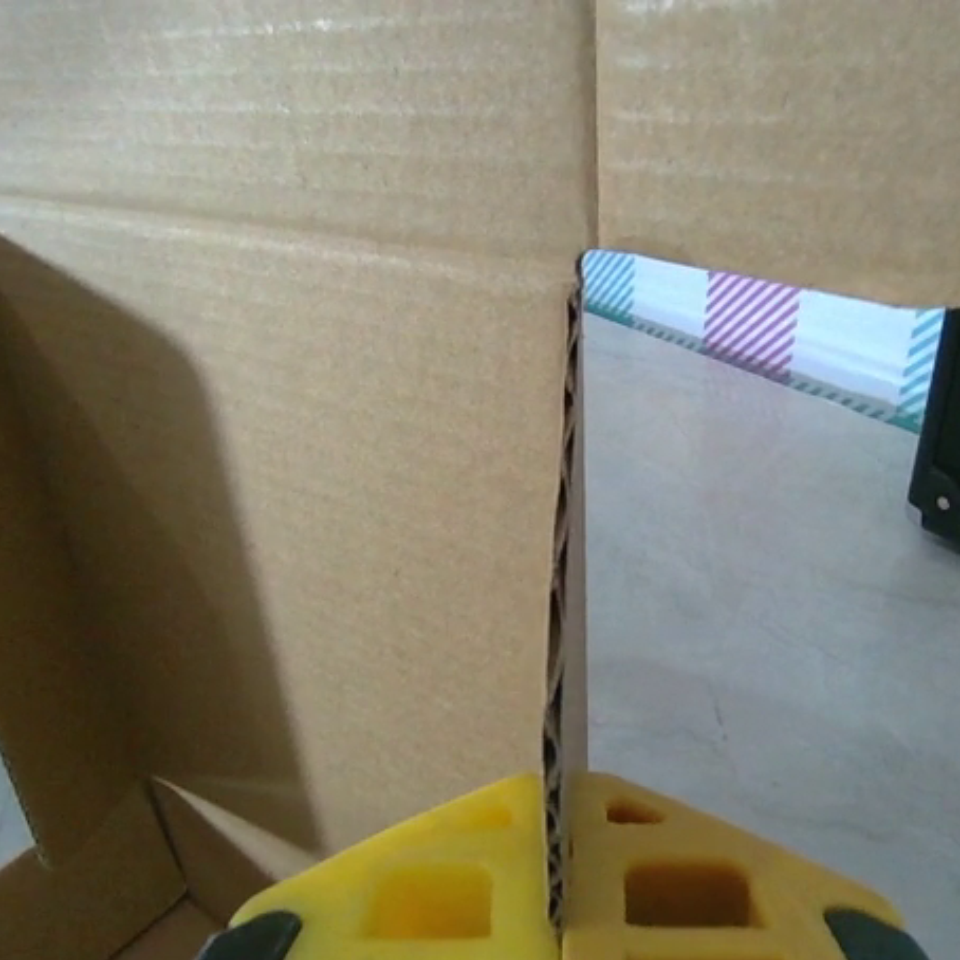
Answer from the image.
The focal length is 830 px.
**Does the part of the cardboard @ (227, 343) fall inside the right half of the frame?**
no

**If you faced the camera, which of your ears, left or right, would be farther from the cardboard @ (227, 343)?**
left

